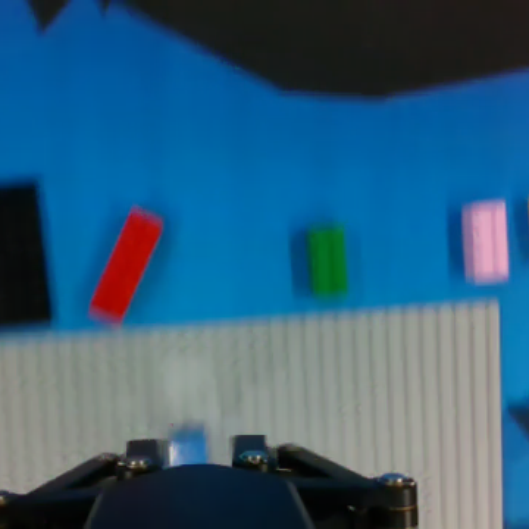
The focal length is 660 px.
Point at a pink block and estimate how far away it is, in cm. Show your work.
Pixel: (482, 213)
Edges: (483, 202), (487, 283)
Size in pixels = √((487 − 483)² + (283 − 202)²) = 81 px
True size ≈ 3.8 cm
Distance = focal length × true size / size in pixels = 660 × 3.8 / 81 = 31.0 cm
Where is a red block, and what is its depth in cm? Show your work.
Pixel: (140, 235)
Edges: (102, 320), (149, 213)
Size in pixels = √((149 − 102)² + (320 − 213)²) = 117 px
True size ≈ 5.2 cm
Distance = focal length × true size / size in pixels = 660 × 5.2 / 117 = 29.3 cm
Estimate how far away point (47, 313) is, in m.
0.30
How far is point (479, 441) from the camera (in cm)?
32.3
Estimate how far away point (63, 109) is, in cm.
29.7
